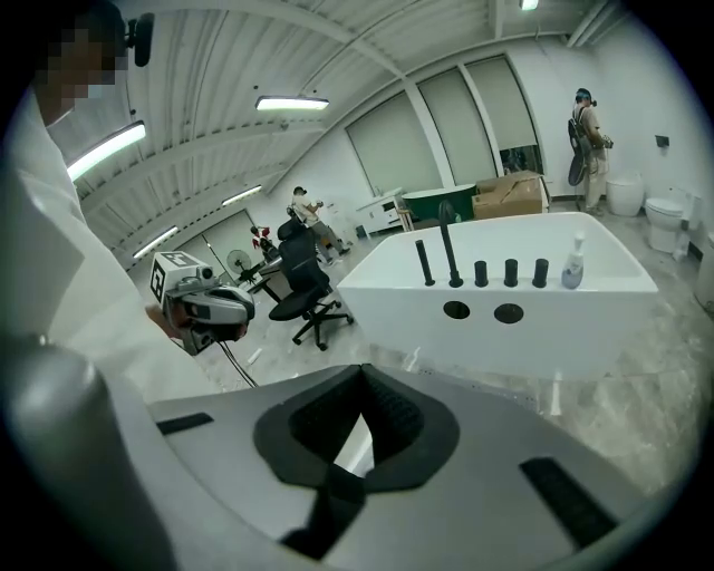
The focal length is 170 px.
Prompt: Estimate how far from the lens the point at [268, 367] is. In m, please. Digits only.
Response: 1.58

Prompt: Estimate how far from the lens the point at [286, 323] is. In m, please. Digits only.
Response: 2.20

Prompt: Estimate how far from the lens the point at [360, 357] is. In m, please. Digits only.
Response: 1.24

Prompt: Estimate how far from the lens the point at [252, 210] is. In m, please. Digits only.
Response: 5.22

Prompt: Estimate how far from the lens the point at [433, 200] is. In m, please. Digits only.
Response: 2.50

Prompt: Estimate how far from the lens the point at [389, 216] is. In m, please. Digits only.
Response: 3.42

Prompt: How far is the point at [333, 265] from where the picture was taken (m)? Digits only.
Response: 3.34

